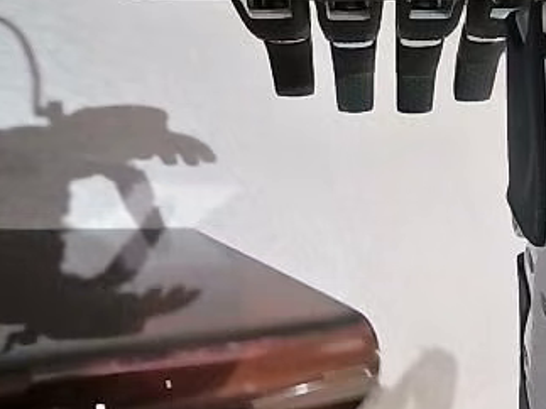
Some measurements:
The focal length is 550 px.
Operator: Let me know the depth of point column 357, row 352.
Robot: 14 inches.
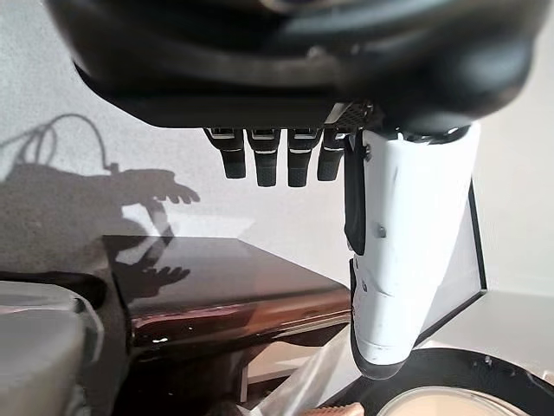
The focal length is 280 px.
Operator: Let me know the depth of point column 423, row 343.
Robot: 42 inches.
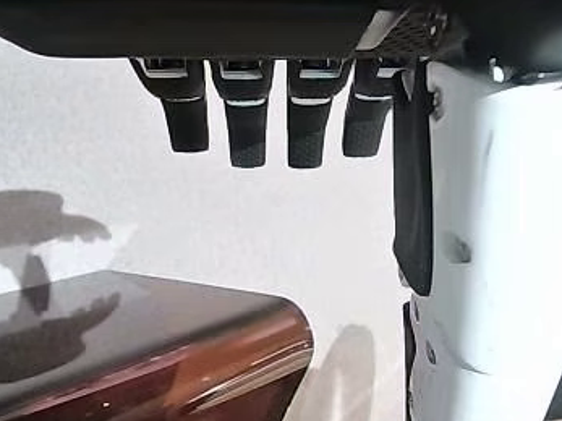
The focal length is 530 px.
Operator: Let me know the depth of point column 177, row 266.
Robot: 29 inches.
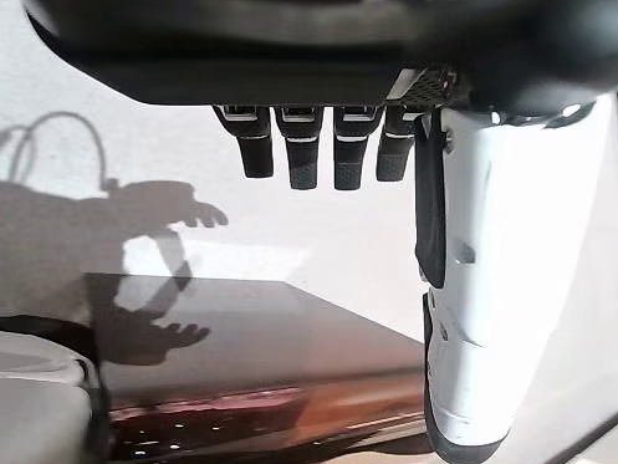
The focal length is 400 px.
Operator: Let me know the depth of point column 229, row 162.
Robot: 24 inches.
